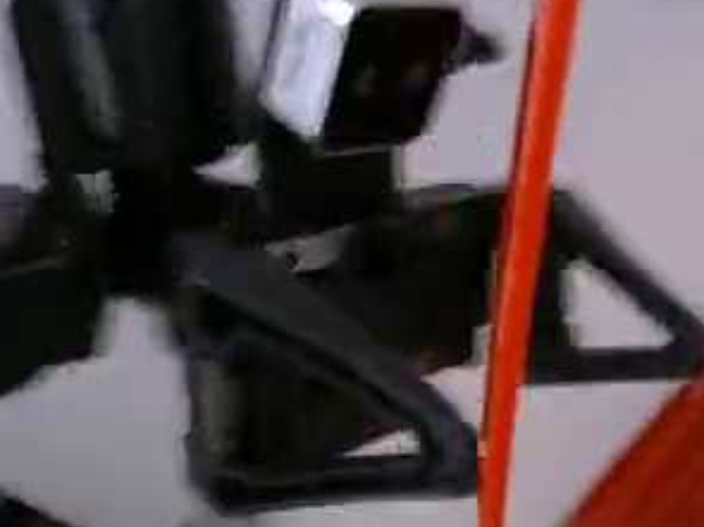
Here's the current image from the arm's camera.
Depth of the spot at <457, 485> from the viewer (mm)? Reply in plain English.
The camera is 193 mm from the spot at <457, 485>.
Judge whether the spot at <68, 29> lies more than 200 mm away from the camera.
Yep.
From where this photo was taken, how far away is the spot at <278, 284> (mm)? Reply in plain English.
220 mm.
